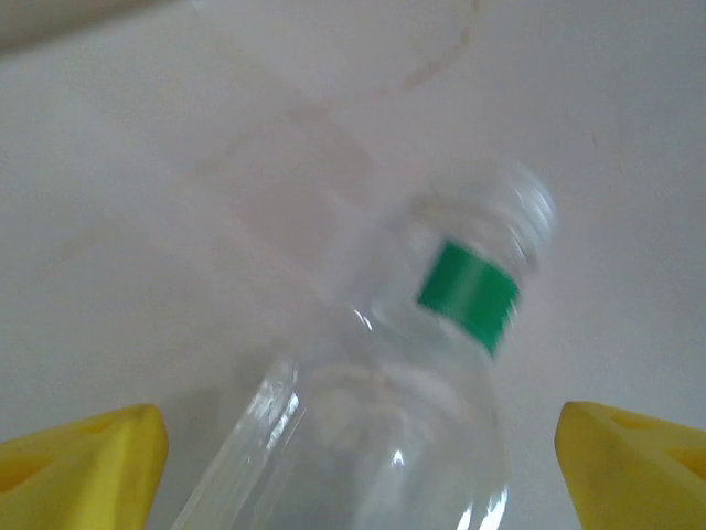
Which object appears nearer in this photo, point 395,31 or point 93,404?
point 93,404

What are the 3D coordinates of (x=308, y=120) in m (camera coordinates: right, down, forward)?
(-0.016, -0.052, 0.158)

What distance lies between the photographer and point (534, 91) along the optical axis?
0.176 meters

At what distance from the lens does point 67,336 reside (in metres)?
0.129

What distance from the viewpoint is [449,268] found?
0.103m

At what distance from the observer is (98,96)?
5.83 inches

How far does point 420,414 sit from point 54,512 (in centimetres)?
10.1

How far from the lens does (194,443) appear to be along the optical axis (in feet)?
0.418

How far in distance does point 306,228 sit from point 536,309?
0.284 feet

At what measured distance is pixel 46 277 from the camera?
0.432 ft

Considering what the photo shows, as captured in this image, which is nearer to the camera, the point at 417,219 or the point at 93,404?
the point at 93,404

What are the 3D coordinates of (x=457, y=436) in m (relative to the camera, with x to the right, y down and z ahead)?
(0.033, 0.056, 0.140)

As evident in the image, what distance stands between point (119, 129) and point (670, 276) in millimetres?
209

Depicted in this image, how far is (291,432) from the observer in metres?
0.132

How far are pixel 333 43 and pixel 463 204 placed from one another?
0.080 m

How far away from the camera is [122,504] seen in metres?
0.079

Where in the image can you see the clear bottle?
(387,420)

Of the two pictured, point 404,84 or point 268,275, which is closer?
point 268,275
